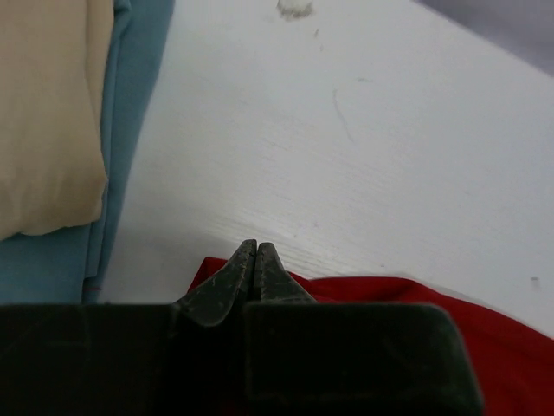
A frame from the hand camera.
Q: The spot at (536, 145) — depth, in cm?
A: 26.7 centimeters
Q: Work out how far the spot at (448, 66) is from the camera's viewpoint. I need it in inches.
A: 10.2 inches
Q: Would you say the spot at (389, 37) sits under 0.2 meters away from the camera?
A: no
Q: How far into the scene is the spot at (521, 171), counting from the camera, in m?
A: 0.261 meters
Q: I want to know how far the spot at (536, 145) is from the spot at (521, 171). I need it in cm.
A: 2.7 centimeters
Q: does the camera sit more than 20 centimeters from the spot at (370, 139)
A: yes
